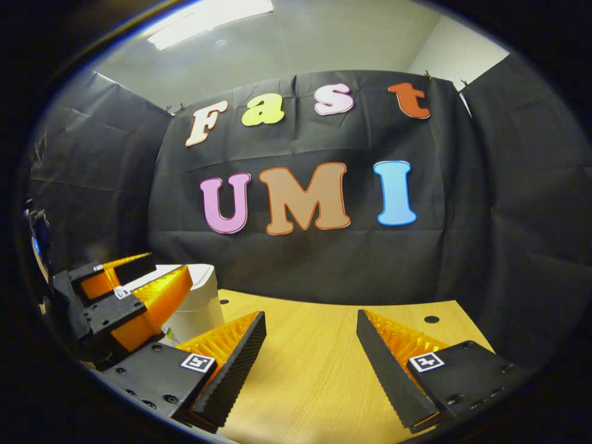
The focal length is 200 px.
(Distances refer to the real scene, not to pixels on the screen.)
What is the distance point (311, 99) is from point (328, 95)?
3.51 inches

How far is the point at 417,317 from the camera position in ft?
1.70

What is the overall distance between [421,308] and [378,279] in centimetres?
22.0

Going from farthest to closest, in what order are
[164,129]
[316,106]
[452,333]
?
1. [164,129]
2. [316,106]
3. [452,333]

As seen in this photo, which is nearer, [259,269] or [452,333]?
[452,333]

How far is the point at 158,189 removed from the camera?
1040 millimetres

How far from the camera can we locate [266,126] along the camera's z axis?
0.90 metres

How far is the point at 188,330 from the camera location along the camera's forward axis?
25.6cm

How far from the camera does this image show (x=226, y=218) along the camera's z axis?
0.93m

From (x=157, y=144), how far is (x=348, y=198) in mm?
1270

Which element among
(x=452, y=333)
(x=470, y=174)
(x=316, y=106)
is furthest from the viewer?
(x=316, y=106)

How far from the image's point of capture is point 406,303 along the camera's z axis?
67.4cm

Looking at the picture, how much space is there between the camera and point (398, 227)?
701 millimetres

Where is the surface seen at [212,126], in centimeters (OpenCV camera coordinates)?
(-46.0, -60.0, 93.3)

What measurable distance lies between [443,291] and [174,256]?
1.37 meters

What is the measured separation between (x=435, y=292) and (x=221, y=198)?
3.527ft

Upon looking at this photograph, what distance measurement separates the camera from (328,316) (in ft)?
2.04

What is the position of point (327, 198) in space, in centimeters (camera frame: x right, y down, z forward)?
(12.4, -10.5, 78.8)

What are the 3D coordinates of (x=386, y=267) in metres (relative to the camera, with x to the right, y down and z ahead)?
(0.349, 0.193, 0.711)

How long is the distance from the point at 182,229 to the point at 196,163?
1.320 feet

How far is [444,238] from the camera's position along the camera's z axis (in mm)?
633

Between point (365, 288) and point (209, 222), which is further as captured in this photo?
point (209, 222)

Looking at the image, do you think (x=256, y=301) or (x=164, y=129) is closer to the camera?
(x=256, y=301)
